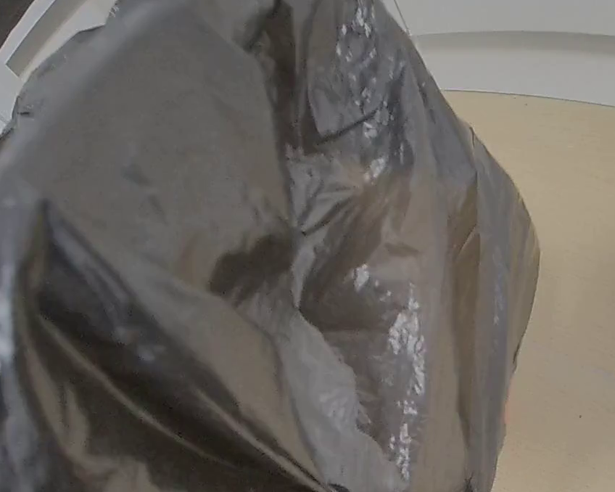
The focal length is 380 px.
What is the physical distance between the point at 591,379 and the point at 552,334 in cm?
4.1

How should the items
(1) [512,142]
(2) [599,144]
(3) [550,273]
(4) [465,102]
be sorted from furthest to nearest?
(4) [465,102] → (1) [512,142] → (2) [599,144] → (3) [550,273]

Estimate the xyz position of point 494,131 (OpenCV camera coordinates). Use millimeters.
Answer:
(178, -121, 344)

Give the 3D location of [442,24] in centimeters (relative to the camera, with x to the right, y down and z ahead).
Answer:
(12.0, -23.0, 34.8)

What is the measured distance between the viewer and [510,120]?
1.116ft

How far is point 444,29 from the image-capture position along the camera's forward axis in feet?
1.153

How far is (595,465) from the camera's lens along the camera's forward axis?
14.2cm

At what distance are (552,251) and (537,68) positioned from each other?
0.201 m

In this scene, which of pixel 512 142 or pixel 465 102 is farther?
pixel 465 102

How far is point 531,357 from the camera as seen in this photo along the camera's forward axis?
202 millimetres

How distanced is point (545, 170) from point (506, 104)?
0.113m

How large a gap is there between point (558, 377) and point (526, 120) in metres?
0.262

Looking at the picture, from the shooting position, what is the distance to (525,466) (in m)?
0.166

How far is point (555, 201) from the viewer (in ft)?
0.849

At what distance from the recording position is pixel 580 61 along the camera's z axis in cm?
27.1

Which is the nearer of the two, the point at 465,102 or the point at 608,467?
the point at 608,467

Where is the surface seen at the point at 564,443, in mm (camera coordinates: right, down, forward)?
(142, 111, 160)

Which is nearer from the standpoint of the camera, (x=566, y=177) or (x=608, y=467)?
(x=608, y=467)

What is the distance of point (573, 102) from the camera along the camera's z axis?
30.8 cm

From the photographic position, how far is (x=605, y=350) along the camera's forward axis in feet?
0.572

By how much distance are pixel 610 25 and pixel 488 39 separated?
12.4 centimetres

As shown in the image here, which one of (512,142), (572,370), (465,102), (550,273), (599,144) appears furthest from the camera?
(465,102)

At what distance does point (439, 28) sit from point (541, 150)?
16.7cm
